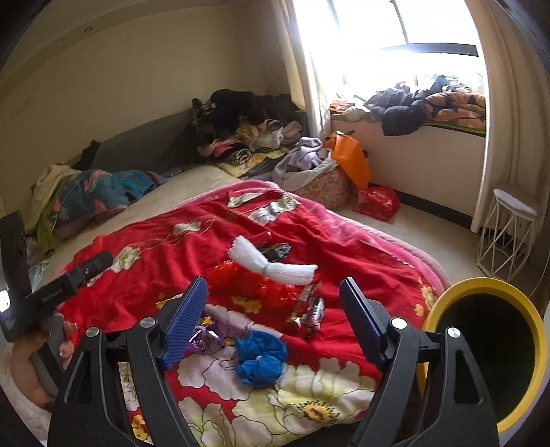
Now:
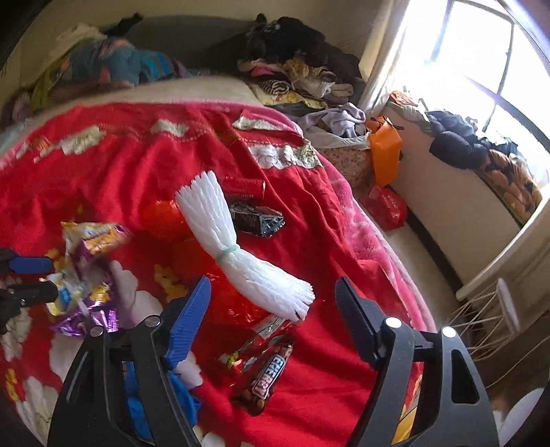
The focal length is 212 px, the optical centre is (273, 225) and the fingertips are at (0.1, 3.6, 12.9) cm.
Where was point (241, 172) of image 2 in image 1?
[251, 233]
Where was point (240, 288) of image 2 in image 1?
[281, 280]
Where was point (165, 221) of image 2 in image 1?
[226, 272]
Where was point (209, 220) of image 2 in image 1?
[250, 256]
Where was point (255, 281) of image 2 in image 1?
[286, 272]
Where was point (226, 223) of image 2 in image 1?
[259, 255]
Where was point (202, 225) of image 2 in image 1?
[248, 260]
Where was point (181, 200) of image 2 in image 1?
[232, 255]
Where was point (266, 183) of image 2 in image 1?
[270, 231]
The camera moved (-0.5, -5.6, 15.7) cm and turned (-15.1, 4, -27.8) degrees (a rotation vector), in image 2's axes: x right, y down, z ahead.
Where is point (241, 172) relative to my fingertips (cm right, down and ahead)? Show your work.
In image 1: (251, 233)
Lens distortion: small
Without the rotation = (251, 233) rotated by (15.1, -4, 27.8) degrees = (248, 163)
Parallax in y = 163 - 172 = -9 px, too small to triangulate
Depth ≈ 31.8 cm
Right of the camera ≈ -4.9 cm
Down from the camera ≈ -8.2 cm
From the fingertips = (right, down, depth) - fingertips = (-4.9, -8.2, 31.8) - (0.1, 3.6, 12.9) = (-5.0, -11.8, 18.9) cm
Would the fingertips close on that exact spot? no
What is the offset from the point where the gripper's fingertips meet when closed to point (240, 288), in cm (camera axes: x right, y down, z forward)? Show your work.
In image 1: (281, 280)
Lens distortion: small
Without the rotation = (281, 280) rotated by (15.1, -4, 27.8) degrees = (254, 219)
Parallax in y = 219 - 288 = -69 px
Pixels from centre = 219 - 225 = -6 px
Depth = (focal length × move down - pixels from centre × move ahead) / parallax = (212 × (-5.6) - (-6) × 15.7) / (-69) = (-1187.2 - (-94.2)) / (-69) = -1093 / (-69) = 15.8 cm
Right of the camera ≈ -2.6 cm
Down from the camera ≈ 4.9 cm
From the fingertips = (right, down, depth) - fingertips = (-2.6, 4.9, 15.8) - (0.1, 3.6, 12.9) = (-2.7, 1.3, 2.9) cm
Would the fingertips close on that exact spot? no
